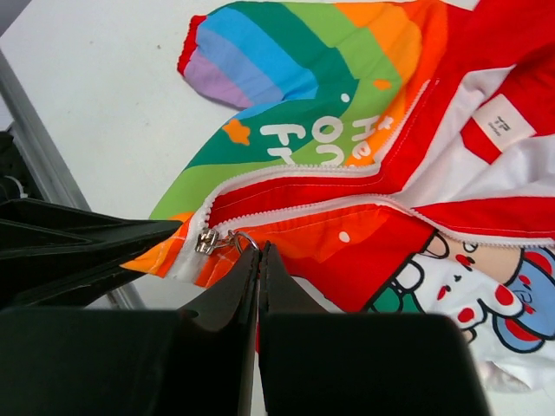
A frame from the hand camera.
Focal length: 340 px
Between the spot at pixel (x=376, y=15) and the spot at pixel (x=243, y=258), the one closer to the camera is the spot at pixel (x=243, y=258).
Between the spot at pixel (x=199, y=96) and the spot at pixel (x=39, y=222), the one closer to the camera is the spot at pixel (x=39, y=222).
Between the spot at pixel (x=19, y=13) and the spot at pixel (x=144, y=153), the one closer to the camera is the spot at pixel (x=144, y=153).
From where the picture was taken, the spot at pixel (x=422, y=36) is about thirty-one centimetres away.
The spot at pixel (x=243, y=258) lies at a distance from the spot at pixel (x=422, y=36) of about thirty centimetres.
